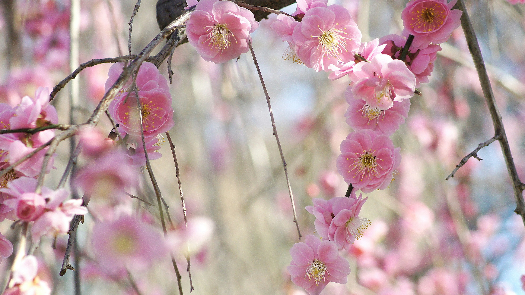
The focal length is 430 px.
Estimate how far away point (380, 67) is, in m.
0.198
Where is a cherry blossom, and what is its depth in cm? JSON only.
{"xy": [326, 37], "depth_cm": 20.6}
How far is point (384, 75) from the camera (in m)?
0.199
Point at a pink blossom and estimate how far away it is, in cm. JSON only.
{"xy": [127, 243], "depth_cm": 13.8}
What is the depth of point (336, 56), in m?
0.210
